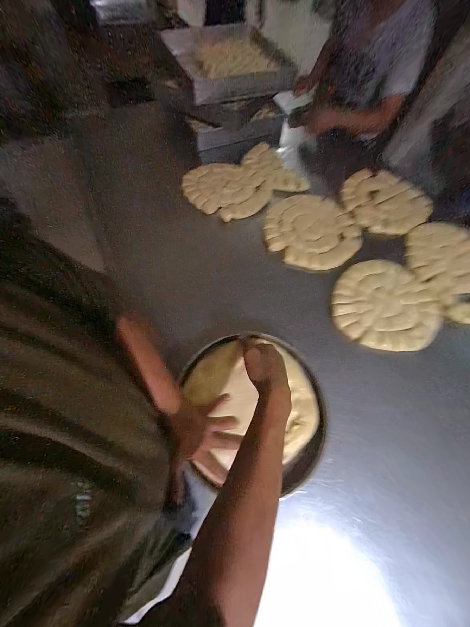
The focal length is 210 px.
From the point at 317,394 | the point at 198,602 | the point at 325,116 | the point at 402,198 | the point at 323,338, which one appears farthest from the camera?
the point at 325,116

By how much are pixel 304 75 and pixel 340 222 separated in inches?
24.66

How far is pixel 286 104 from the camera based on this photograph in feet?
3.00

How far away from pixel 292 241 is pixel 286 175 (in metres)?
0.30

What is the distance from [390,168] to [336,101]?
0.35 m

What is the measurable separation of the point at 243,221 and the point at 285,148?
0.45 meters

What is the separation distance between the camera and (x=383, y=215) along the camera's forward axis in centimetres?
71.7

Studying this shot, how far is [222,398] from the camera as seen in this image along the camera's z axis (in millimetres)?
457

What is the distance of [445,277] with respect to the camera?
2.028 feet

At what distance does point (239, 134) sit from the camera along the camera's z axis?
2.931ft

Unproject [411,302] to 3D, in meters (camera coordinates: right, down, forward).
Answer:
(0.488, -0.032, 0.580)

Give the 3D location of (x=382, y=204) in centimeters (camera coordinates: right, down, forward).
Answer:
(51.6, -38.0, 73.3)

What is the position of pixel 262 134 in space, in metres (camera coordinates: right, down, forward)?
(0.122, -0.804, 0.941)

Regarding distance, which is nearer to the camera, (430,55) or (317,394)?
(317,394)

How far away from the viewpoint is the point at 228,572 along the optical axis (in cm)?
18.8

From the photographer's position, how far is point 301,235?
655 mm

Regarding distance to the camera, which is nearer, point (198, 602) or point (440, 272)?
point (198, 602)

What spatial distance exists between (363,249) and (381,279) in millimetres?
112

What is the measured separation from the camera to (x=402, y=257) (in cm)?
63.0

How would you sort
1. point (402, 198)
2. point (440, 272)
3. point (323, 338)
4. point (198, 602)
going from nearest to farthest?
1. point (198, 602)
2. point (323, 338)
3. point (440, 272)
4. point (402, 198)

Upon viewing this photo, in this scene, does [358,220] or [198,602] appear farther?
[358,220]

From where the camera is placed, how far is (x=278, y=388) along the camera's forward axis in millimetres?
313

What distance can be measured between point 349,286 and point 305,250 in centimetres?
16.7
